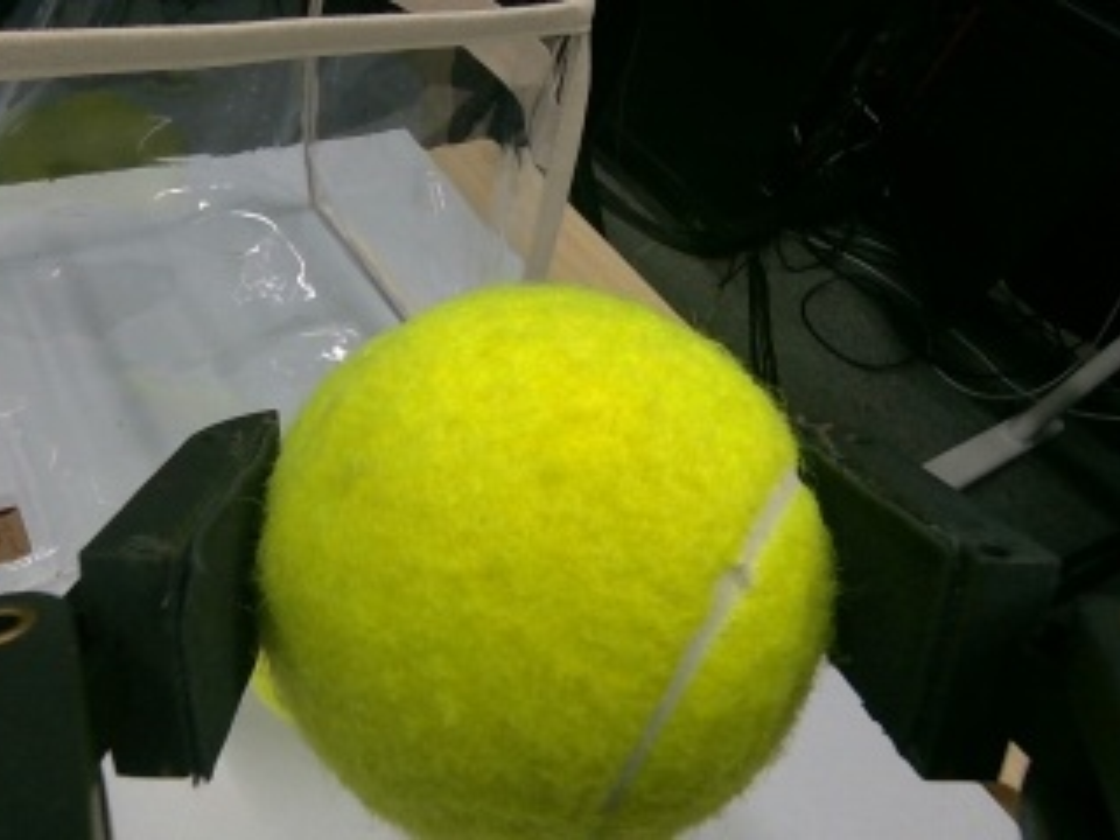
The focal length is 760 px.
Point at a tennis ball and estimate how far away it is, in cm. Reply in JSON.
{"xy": [544, 554], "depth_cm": 6.8}
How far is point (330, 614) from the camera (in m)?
0.074
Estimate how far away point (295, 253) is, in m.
0.459
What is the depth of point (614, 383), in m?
0.074
